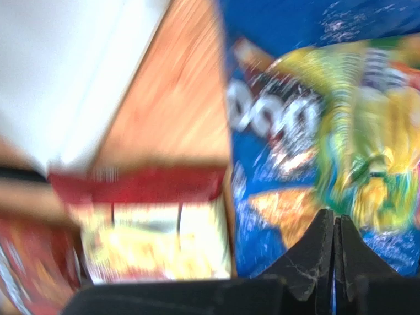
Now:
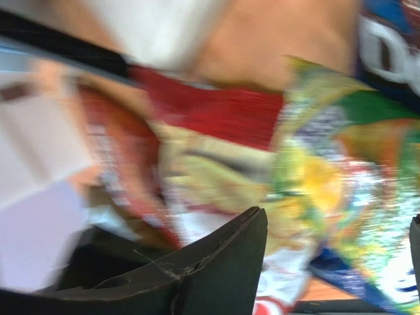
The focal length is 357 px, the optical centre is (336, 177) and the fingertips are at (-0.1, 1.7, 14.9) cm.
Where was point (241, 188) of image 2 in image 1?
[159, 244]
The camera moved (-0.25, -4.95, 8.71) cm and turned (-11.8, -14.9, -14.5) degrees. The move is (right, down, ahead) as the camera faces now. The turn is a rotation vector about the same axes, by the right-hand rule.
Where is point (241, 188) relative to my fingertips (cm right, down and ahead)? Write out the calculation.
Same point in image 1: (159, 244)
Lens distortion: small
With the camera's turn undone = (159, 244) rotated by (11.8, 14.9, 14.5) degrees = (263, 137)
Shift in y = 137 - 188 = -51 px
Pixels from centre = 137 - 177 = -40 px
Depth = (focal length × move down - pixels from centre × move ahead) / shift = (357 × (-4.95) - (-40) × 8.71) / (-51) = (-1767.15 - (-348.4)) / (-51) = -1418.75 / (-51) = 27.8 cm
Right of the camera = (x - centre x) × depth / focal length = (241 - 336) × 27.8 / 357 = -7.4 cm
Down from the camera = (y - centre y) × depth / focal length = (188 - 177) × 27.8 / 357 = 0.9 cm
From the fingertips = (right, down, depth) - fingertips = (-7.4, 0.9, 27.8) - (-0.1, 1.7, 14.9) = (-7.3, -0.8, 12.9) cm
Would closing now pinch that exact spot? no
